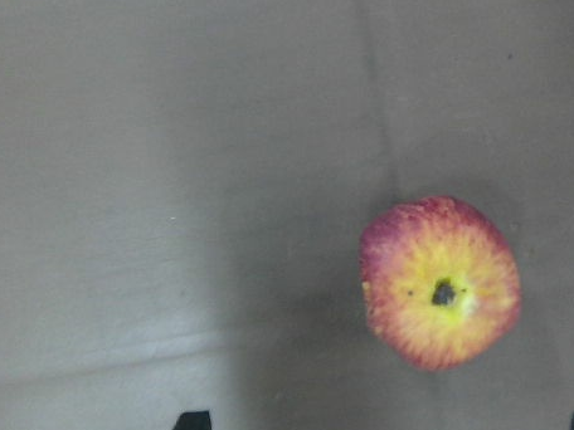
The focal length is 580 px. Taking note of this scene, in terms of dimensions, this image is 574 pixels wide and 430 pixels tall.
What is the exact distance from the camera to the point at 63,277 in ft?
1.160

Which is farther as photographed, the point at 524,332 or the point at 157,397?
the point at 157,397

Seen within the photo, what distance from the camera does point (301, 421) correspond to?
0.342 m

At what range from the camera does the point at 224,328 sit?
345 mm

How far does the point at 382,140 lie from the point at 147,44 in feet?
0.467

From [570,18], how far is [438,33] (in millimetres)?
73

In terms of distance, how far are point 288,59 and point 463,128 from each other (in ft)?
0.348

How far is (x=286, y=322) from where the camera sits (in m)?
0.341

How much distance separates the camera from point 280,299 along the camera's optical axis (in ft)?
1.117

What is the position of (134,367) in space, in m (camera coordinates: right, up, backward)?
(-0.091, -0.091, -0.351)

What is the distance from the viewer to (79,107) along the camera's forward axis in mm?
346

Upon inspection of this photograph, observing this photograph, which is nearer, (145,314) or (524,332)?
(524,332)

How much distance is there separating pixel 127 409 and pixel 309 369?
111 millimetres

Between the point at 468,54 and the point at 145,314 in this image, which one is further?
the point at 145,314

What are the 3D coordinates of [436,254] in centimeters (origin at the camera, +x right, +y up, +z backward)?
(6.7, -1.8, -25.9)

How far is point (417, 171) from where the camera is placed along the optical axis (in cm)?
32.9

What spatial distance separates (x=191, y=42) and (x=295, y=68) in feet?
0.196

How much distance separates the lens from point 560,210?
0.321 metres

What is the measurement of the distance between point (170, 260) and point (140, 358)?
0.062 meters

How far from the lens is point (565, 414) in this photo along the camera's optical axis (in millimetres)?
326

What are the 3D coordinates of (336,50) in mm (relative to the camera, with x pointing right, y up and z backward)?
(28, 92, -331)
